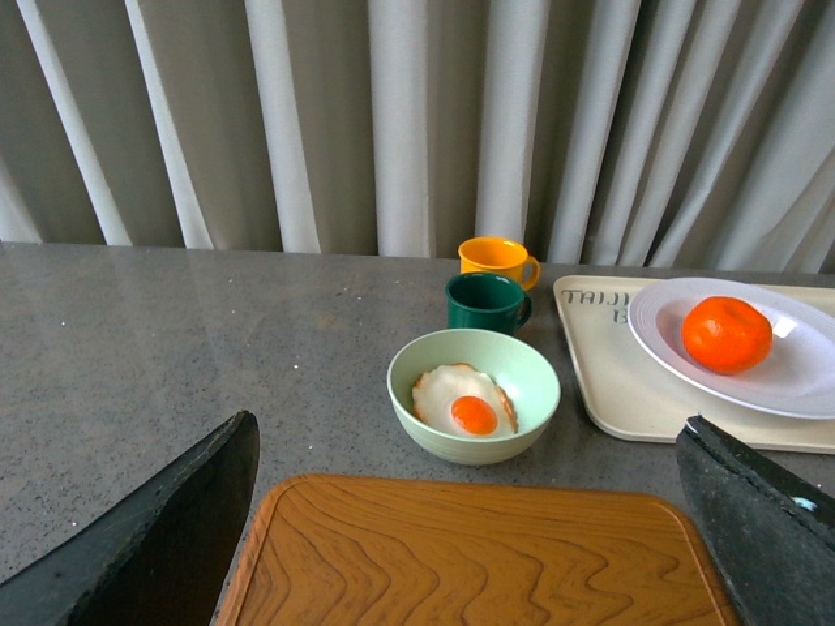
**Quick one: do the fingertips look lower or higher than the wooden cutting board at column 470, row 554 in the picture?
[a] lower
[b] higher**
[b] higher

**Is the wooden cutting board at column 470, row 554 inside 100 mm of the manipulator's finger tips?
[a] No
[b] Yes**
[a] No

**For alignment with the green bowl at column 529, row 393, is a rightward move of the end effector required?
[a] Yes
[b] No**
[a] Yes

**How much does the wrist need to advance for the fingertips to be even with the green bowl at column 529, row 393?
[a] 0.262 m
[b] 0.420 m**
[a] 0.262 m

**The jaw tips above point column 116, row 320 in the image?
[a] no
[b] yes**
[a] no

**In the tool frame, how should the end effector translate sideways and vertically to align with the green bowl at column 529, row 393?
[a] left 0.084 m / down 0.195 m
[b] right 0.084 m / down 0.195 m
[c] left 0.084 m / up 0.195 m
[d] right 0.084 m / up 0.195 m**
[b] right 0.084 m / down 0.195 m

